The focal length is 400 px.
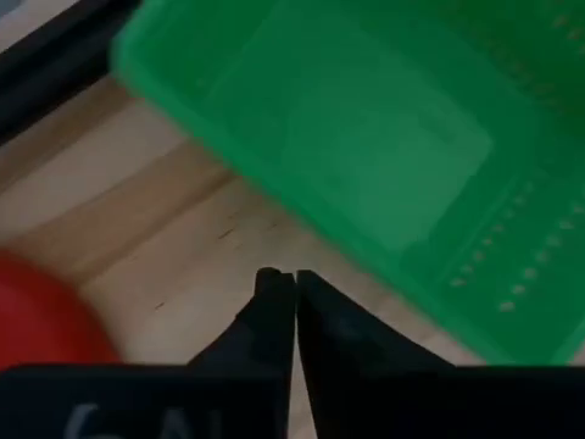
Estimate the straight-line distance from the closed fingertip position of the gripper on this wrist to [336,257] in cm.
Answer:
7.1

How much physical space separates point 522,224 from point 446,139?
48mm

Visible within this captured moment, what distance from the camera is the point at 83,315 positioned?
0.16 meters

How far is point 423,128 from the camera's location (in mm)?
178

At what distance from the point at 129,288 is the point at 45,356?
0.131 ft

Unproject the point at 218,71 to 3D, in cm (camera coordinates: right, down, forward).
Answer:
(-3.1, -6.1, 16.1)

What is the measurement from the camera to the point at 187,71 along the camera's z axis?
5.68 inches

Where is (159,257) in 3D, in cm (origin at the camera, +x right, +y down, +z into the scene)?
(-5.8, 1.7, 16.6)

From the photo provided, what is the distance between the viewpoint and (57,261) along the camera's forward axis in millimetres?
160

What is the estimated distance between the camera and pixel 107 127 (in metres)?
0.16

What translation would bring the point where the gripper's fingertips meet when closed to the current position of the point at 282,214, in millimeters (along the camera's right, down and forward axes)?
(-7, -22, 64)

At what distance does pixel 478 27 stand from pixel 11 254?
0.22m

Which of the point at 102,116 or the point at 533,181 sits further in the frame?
the point at 533,181

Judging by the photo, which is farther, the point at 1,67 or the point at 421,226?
the point at 421,226

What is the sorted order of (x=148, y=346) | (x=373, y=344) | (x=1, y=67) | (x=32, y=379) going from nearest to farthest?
(x=32, y=379) → (x=373, y=344) → (x=1, y=67) → (x=148, y=346)

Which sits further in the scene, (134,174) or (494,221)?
(494,221)

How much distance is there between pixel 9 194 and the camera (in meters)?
0.15

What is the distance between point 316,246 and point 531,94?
0.12 meters

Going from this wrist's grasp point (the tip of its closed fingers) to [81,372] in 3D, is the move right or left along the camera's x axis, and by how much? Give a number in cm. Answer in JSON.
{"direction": "left", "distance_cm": 2.1}

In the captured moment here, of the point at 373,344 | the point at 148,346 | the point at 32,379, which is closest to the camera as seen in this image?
the point at 32,379

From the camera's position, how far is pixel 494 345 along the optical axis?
0.416ft

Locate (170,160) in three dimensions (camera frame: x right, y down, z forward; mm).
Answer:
(-52, -25, 164)

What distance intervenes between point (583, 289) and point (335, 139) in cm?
10.2

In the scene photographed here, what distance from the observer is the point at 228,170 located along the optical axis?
16.9 centimetres

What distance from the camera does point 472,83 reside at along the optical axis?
179 mm

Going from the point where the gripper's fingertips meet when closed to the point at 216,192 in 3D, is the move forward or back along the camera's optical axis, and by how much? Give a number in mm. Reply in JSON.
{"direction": "forward", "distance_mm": 58}

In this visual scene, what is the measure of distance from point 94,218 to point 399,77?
5.66 inches
